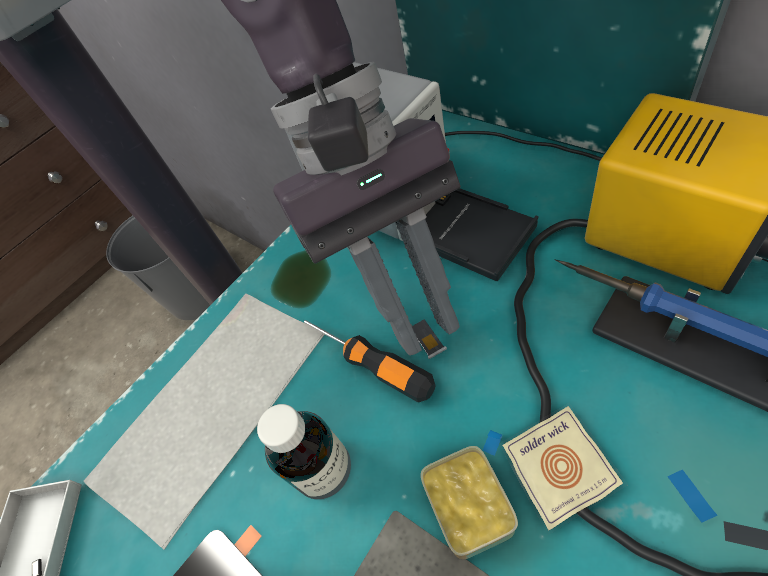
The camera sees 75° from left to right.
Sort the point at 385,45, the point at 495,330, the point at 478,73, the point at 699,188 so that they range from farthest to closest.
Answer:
1. the point at 385,45
2. the point at 478,73
3. the point at 495,330
4. the point at 699,188

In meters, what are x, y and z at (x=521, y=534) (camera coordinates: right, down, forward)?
(0.088, 0.158, 0.318)

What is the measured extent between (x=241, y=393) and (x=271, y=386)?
0.027 meters

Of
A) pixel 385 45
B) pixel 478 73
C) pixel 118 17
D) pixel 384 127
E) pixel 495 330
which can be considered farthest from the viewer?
pixel 118 17

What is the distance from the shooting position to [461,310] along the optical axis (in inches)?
16.64

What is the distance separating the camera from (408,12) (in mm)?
513

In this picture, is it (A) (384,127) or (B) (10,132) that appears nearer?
(A) (384,127)

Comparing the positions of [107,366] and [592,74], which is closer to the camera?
[592,74]

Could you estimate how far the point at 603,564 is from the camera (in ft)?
0.984

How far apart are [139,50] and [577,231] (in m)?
1.033

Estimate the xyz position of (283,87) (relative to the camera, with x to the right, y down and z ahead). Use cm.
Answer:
(-5.9, -11.7, 29.0)

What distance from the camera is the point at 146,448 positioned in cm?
40.4

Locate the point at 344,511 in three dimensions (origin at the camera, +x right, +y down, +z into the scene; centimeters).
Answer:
(-2.8, 15.6, 34.7)

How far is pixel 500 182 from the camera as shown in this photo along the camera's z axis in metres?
0.501

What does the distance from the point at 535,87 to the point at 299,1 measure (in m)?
0.300

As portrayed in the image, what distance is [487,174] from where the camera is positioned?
0.511 meters

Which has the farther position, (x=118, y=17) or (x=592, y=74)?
(x=118, y=17)

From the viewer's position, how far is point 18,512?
39.3cm

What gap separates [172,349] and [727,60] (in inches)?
21.08

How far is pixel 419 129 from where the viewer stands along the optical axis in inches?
12.24

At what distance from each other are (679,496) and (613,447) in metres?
0.045

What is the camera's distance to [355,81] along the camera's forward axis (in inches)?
10.94

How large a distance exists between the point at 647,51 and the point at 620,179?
12.5 centimetres
